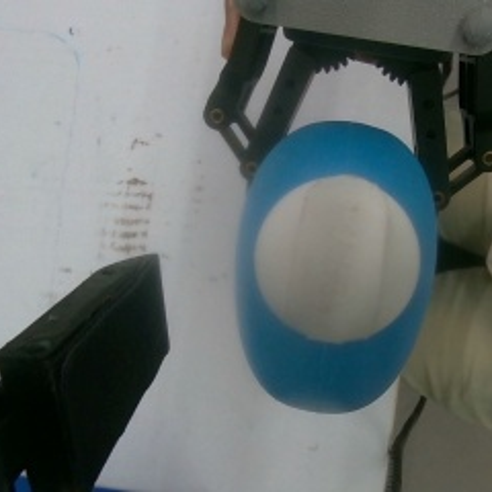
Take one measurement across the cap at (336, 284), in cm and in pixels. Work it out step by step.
Actual size ≈ 7.6 cm
Edge pixels: (336, 121), (336, 411)
Apparent size = 411 − 121 = 290 px
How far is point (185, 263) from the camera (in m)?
0.371
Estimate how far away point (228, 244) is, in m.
0.370
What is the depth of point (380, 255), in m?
0.091
